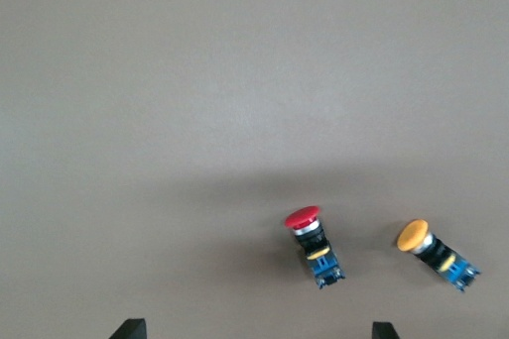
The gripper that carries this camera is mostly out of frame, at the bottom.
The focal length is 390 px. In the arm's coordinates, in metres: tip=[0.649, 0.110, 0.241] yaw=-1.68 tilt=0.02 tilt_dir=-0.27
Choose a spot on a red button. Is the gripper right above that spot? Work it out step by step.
Red button: pixel (311, 241)
Where the gripper would land: (275, 225)
Gap right in the image ≈ 0.036 m
Gap up in the image ≈ -0.012 m
Image right, in the arm's axes = (cos(yaw), sin(yaw)) = (cos(-1.68), sin(-1.68)) = (-0.109, -0.994)
Image up, in the arm's axes = (-sin(yaw), cos(yaw)) = (0.994, -0.109)
Move = gap right · image right + gap up · image up = 0.036 · (-0.109, -0.994) + (-0.012) · (0.994, -0.109) = (-0.016, -0.034) m
New position = tip + move = (0.649, 0.110) + (-0.016, -0.034) = (0.633, 0.076) m
Distance to move = √((-0.016)² + (-0.034)²) = 0.038 m
Lined up (within 0.02 m)? 0.038 ≥ 0.02, so no
